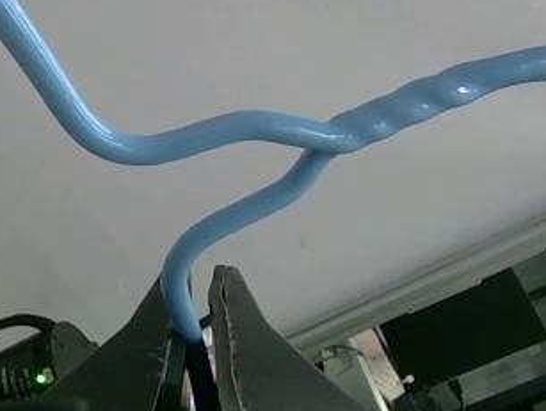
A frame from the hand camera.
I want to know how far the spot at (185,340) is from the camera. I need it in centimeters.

10.0 cm

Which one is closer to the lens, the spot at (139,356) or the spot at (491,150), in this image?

the spot at (139,356)

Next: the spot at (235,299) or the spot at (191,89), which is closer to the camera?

the spot at (235,299)

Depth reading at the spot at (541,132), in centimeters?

83.0 cm

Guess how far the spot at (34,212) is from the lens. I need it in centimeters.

81.7 cm

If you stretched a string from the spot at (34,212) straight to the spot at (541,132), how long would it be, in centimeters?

60.1 cm

